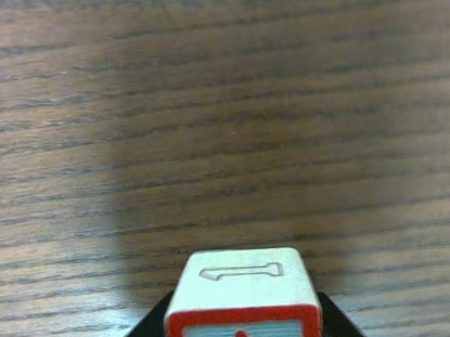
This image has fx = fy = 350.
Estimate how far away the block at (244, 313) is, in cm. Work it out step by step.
Actual size ~ 3.1 cm
Opposite edges: (166, 313), (320, 313)
Size in the image = 320 - 166 = 154 px
Distance = focal length * actual size / size in the image = 350 * 3.1 / 154 = 7.0 cm
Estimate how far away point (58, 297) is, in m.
0.101
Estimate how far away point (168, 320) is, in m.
0.071
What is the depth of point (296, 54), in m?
0.089
